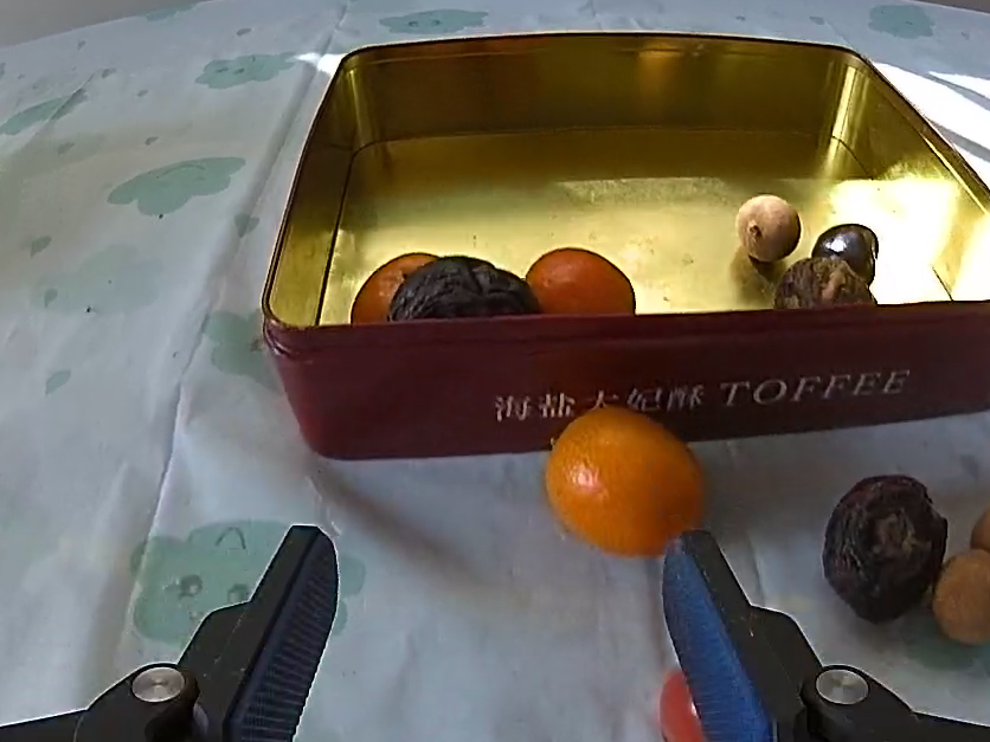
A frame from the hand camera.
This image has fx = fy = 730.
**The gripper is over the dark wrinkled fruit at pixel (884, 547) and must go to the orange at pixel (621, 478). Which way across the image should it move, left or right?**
left

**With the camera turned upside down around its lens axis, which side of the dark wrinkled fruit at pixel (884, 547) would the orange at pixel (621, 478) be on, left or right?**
right

